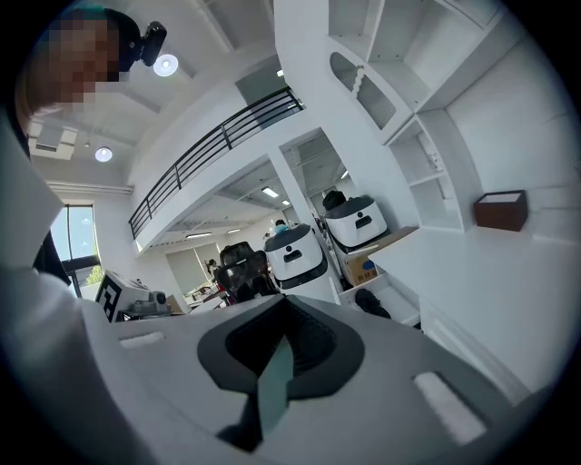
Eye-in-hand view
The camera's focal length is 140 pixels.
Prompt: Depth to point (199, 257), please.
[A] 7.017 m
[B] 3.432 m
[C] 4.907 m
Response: [C] 4.907 m

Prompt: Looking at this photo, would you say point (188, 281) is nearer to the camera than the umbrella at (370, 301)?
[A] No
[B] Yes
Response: [A] No

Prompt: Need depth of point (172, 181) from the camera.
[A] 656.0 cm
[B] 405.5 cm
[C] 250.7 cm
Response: [C] 250.7 cm

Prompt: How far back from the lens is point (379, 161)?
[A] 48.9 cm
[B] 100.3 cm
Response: [B] 100.3 cm

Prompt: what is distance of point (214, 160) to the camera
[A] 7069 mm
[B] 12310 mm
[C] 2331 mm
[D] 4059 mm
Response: [C] 2331 mm

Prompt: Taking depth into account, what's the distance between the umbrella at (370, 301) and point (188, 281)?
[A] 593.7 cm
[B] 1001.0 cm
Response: [A] 593.7 cm

